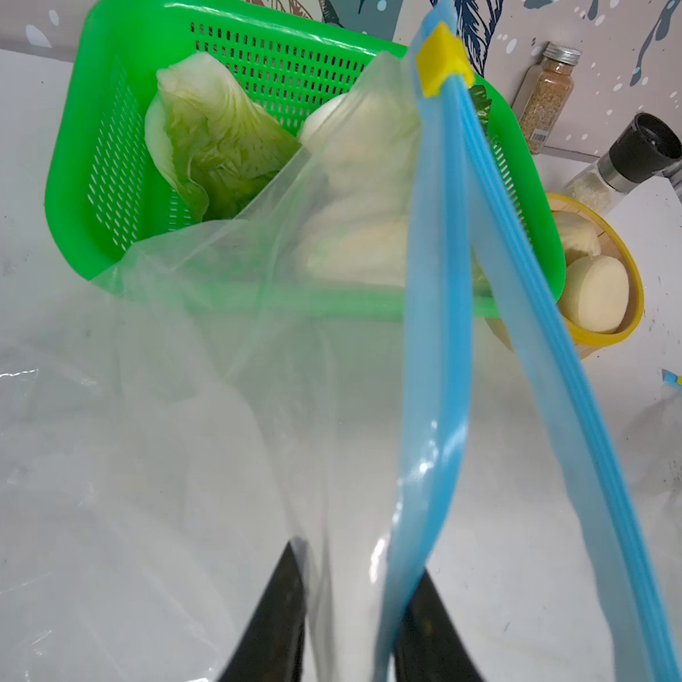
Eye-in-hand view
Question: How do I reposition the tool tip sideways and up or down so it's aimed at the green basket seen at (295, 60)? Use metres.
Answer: 0.044 left and 0.138 up

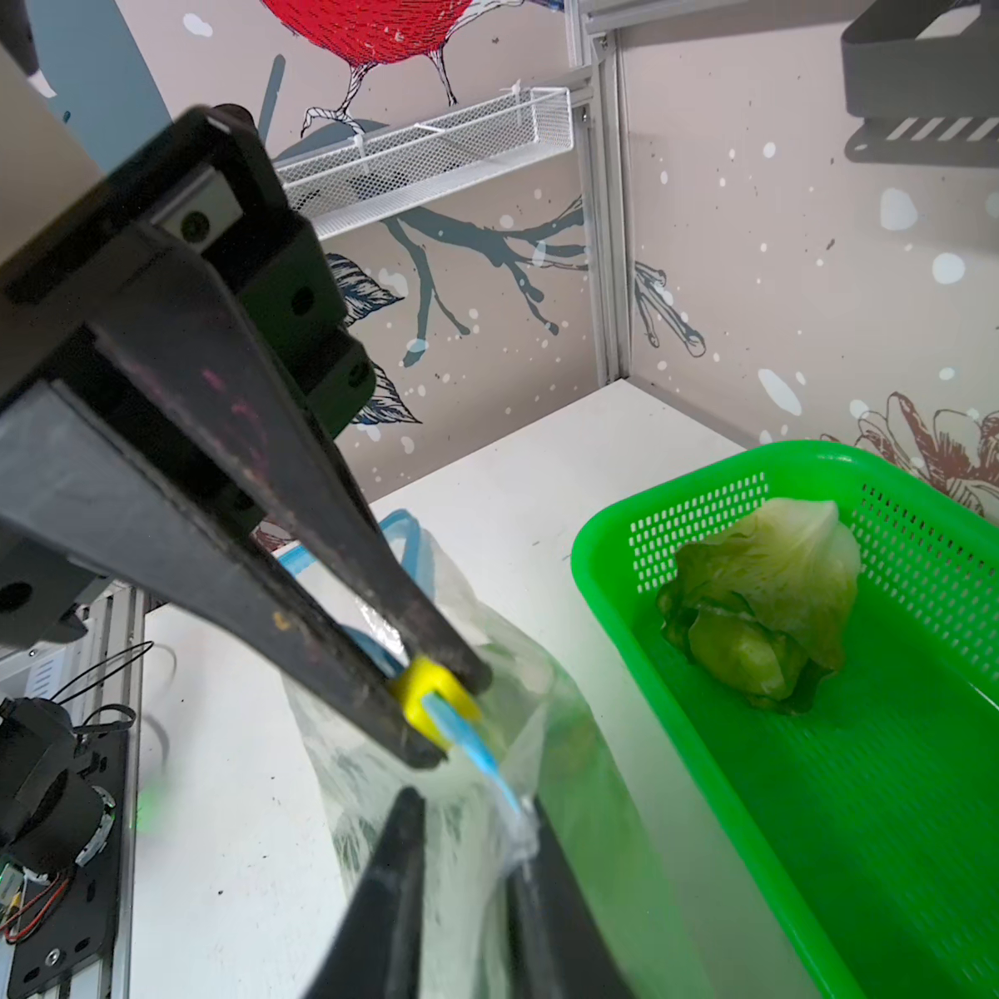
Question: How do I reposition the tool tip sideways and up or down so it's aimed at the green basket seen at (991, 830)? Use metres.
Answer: 0.321 right and 0.234 down

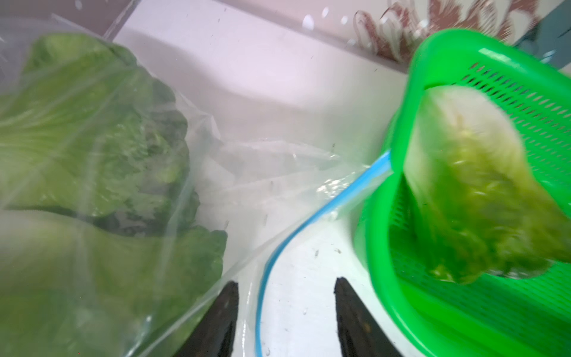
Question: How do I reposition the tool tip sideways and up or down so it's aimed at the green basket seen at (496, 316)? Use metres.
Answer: 0.233 right and 0.141 down

